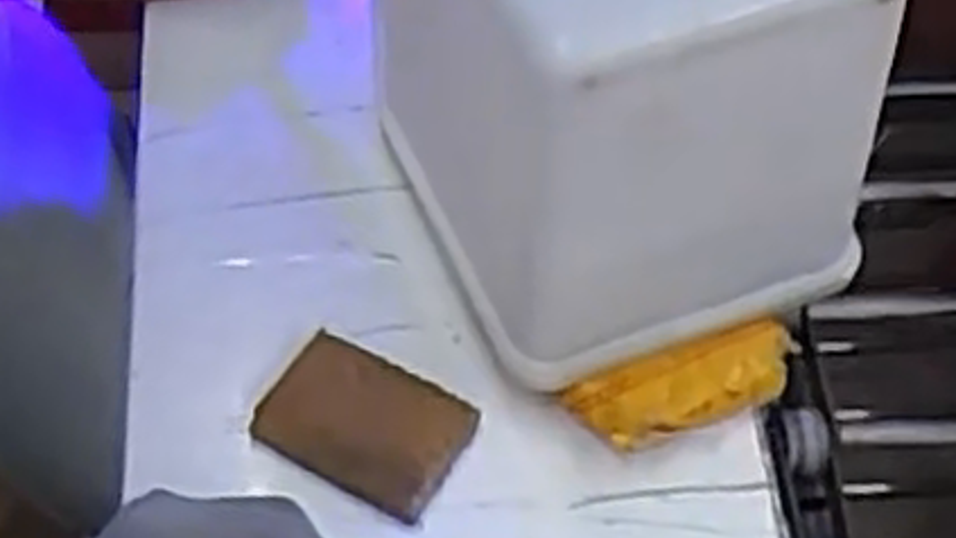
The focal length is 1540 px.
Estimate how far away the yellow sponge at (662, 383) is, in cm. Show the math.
Edges: (569, 412), (791, 341)
True span ≈ 8.5 cm
Span in the image = √((791 - 569)² + (412 - 341)²) = 233 px
Depth = focal length × true span / span in the image = 1540 × 8.5 / 233 = 56.2 cm
